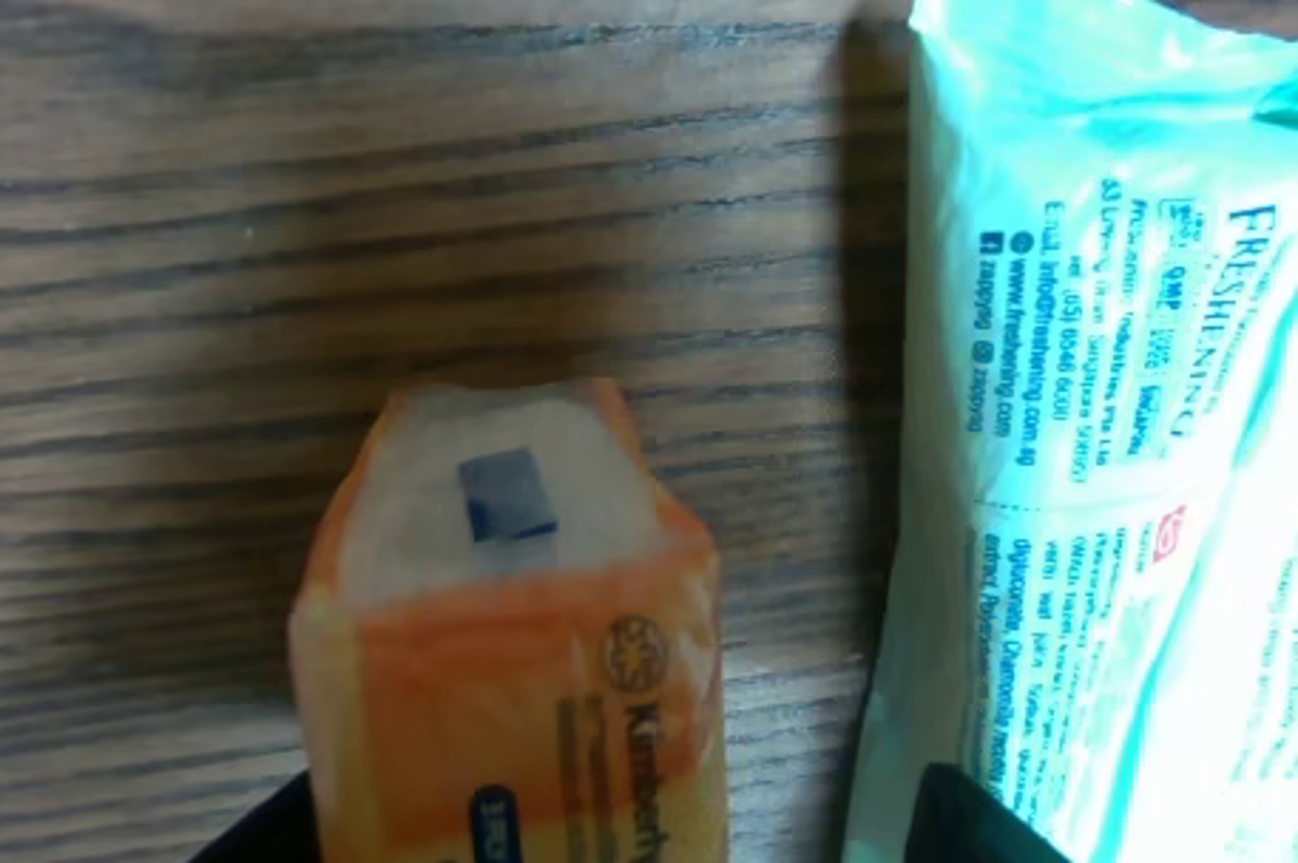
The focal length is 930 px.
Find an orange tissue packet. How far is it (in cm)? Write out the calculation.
Location: (512, 719)
Endpoints: (300, 702), (720, 687)
Span in pixels = √((720 - 300)² + (702 - 687)²) = 420 px
Real span ≈ 2.7 cm
Distance from the camera = focal length × real span / span in pixels = 930 × 2.7 / 420 = 6.0 cm
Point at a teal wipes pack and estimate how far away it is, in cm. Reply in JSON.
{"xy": [1205, 464], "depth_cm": 8.4}
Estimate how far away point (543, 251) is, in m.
0.093
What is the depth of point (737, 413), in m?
0.100
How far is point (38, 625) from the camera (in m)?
0.099
